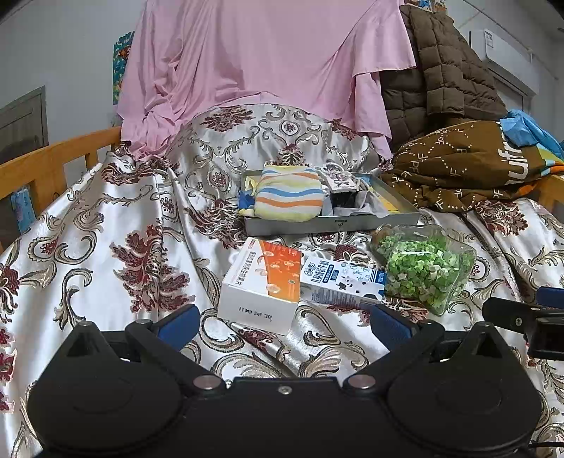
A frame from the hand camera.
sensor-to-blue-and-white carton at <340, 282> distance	12.7 in
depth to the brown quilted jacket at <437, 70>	24.6 in
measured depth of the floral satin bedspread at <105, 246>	10.4 in
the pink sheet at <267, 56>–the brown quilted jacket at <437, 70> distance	27.0 in
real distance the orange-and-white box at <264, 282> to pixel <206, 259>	4.3 in
